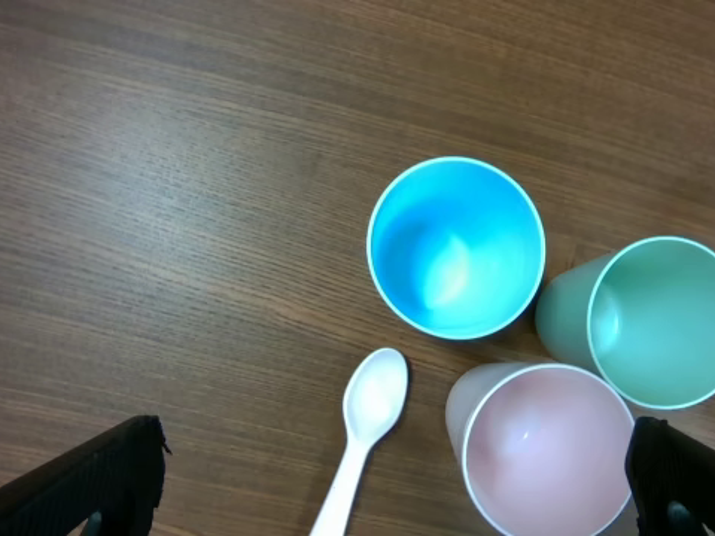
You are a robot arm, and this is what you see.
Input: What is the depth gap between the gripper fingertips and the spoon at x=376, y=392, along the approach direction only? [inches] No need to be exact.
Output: about 6 in
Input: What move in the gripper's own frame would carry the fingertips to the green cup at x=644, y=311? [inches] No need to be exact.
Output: right 6 in; down 3 in; forward 7 in
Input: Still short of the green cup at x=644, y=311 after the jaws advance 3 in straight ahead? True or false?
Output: true
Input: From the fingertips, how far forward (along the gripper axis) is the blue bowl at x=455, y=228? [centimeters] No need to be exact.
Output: about 19 cm
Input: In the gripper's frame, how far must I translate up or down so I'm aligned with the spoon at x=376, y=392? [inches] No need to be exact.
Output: down 4 in
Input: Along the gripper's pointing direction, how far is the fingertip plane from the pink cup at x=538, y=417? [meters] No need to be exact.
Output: about 0.12 m
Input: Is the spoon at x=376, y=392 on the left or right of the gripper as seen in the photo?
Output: left
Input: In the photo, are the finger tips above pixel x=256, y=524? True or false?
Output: true
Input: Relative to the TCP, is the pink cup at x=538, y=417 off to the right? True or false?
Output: true
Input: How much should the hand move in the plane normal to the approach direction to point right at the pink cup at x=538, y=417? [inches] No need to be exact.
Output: right 3 in; down 4 in
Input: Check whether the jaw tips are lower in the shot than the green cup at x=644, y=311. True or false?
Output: true
